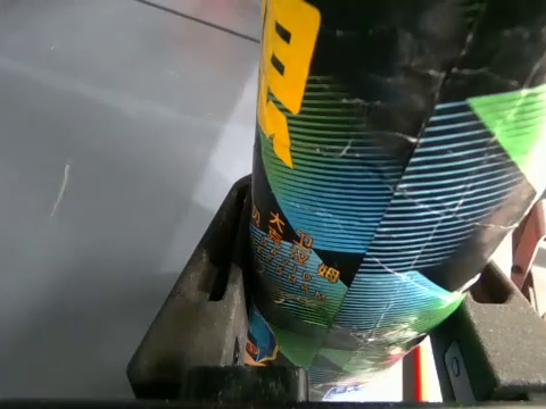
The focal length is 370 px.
between point 344,362 and point 79,332 which is further from camera
Point 79,332.

Camera distance of point 140,59?
24.4 cm.

How far is it from point 33,159 over to point 494,345?
19.5 cm.

Estimate how far from the lens point 33,159 is.
17.9 cm.

From where this photo was taken, how far away is point 494,345?
7.0 cm.

Please tell me whether point 90,51 or point 107,128 is farther from the camera.
Point 90,51.

